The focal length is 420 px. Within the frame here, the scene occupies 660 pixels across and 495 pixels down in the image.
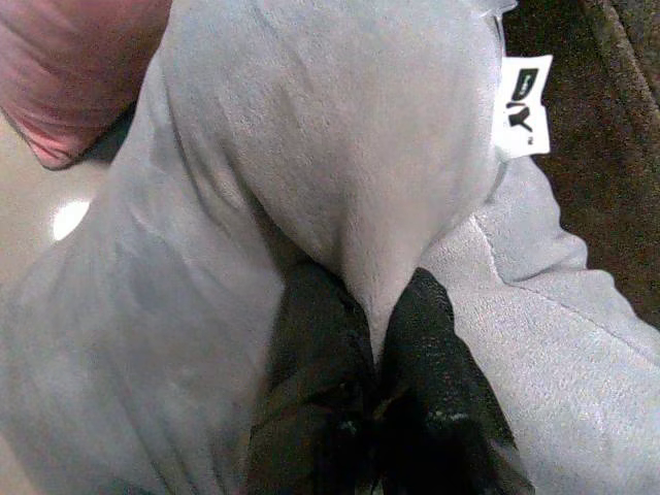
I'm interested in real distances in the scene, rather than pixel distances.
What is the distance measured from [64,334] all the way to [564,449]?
0.151 m

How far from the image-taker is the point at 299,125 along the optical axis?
2.82 inches

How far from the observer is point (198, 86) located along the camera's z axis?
3.23 inches

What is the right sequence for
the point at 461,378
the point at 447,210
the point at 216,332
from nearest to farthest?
the point at 461,378 < the point at 447,210 < the point at 216,332

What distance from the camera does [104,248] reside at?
0.123 metres

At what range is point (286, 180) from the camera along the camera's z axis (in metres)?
0.078

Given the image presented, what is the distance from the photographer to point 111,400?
134mm

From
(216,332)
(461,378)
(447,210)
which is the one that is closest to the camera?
(461,378)

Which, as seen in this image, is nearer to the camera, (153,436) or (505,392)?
(505,392)

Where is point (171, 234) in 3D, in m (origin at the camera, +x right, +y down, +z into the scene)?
(-0.041, -0.003, 0.105)

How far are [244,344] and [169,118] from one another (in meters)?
0.058

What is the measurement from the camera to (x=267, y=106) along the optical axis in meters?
0.074

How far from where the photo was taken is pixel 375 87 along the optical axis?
2.70 inches

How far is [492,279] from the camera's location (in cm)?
10.4

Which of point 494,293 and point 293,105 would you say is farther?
point 494,293

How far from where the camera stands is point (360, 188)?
71mm

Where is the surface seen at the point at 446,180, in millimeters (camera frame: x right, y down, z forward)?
(21, -12, 79)

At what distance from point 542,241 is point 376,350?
0.067m

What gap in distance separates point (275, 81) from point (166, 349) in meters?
0.081

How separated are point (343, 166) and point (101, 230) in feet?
0.292

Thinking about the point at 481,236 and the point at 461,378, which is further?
the point at 481,236

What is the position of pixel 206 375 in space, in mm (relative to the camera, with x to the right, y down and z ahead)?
(-34, 36, 115)
